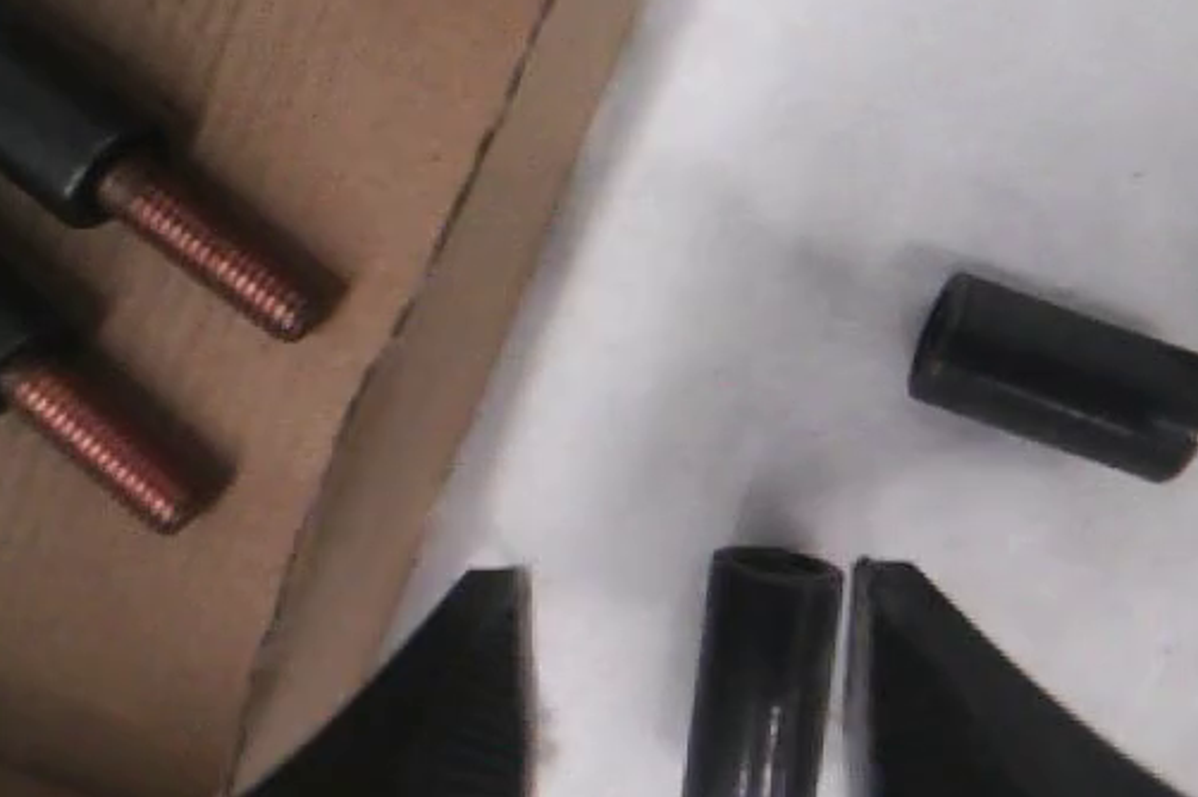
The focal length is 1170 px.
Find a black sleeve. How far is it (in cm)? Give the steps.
Pixel: (764, 693)
Endpoints: (696, 685), (826, 702)
Span in the image = √((826 − 696)² + (702 − 685)²) = 131 px
Real span ≈ 1.7 cm
Depth = focal length × real span / span in the image = 1170 × 1.7 / 131 = 15.2 cm
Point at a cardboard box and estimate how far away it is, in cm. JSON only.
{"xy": [425, 323], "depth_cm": 12.3}
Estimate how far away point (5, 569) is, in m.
0.165
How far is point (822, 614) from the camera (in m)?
0.151
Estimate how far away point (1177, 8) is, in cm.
16.0
